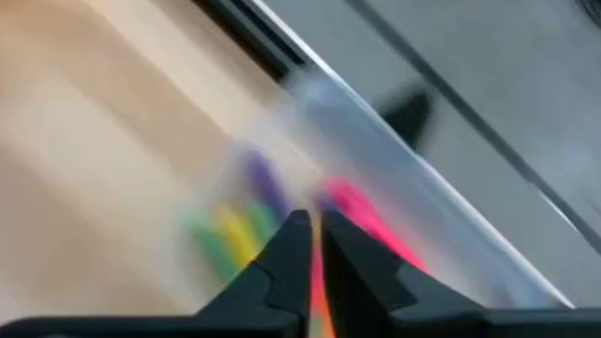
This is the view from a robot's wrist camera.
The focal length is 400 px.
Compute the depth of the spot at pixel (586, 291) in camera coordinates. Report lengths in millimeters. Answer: Somewhere near 1600 mm.
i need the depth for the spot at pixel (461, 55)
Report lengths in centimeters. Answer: I'd estimate 172.1 cm.
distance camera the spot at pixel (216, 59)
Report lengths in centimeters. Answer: Close to 25.4 cm.
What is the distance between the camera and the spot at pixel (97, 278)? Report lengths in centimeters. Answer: Somewhere near 19.2 cm.
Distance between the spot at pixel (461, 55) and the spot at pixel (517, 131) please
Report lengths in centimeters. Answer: It comes to 39.3 cm.
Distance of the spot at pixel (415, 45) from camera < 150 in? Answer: Yes.
